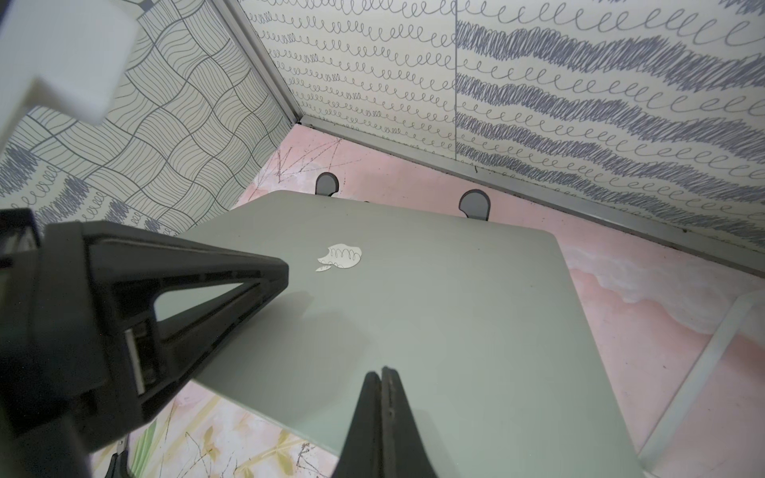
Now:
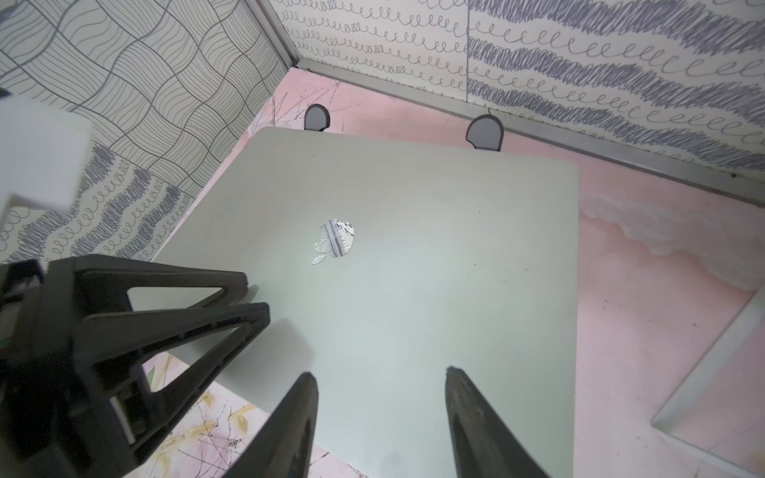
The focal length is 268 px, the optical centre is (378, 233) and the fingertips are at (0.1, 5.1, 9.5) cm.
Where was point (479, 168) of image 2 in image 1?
[472, 237]
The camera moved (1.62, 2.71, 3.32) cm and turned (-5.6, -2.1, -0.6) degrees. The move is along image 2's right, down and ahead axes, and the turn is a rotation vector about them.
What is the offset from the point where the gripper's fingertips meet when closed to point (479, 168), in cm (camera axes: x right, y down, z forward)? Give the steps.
Match in image 1: (472, 237)
Lens distortion: small, but non-square pixels can throw off triangulation
Estimated depth ≈ 20.6 cm
Right of the camera ≈ 7.7 cm
Down from the camera ≈ -4.7 cm
From the fingertips = (right, down, depth) - fingertips = (7.7, -4.7, 20.6) - (0.1, 5.1, 9.5) = (7.6, -9.8, 11.1) cm
Between the fingers? no
